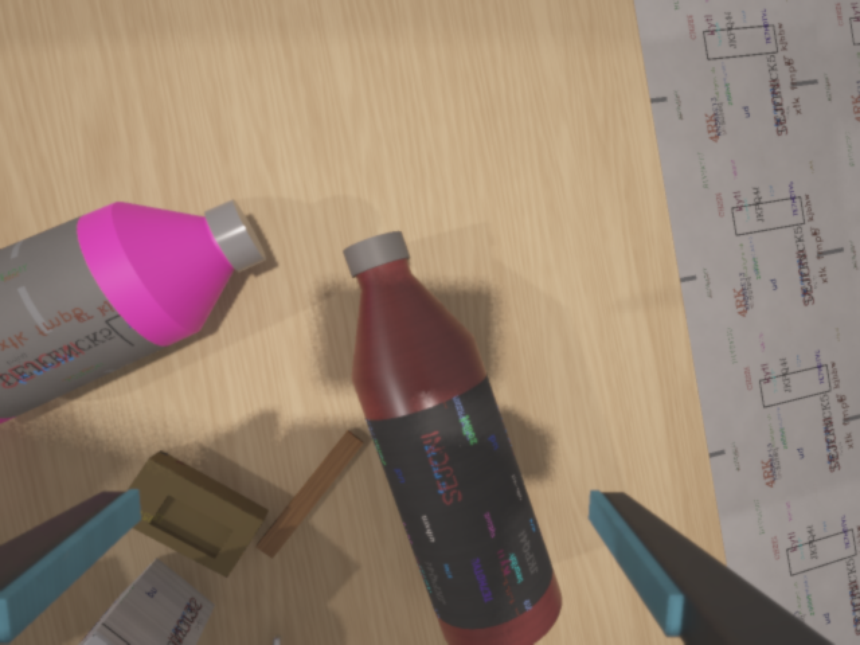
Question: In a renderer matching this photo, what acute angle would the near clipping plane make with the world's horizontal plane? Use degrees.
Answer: about 10 degrees

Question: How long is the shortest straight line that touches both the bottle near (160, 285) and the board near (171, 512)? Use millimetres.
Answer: about 44 millimetres

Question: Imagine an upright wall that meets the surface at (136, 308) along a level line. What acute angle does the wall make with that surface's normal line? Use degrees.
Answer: about 32 degrees

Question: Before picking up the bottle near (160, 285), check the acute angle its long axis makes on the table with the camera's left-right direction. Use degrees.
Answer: about 26 degrees

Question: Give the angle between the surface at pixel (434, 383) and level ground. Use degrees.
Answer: about 4 degrees

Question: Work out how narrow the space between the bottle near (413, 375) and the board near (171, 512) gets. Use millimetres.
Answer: about 66 millimetres

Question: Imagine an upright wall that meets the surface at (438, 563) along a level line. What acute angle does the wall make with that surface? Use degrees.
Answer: about 46 degrees

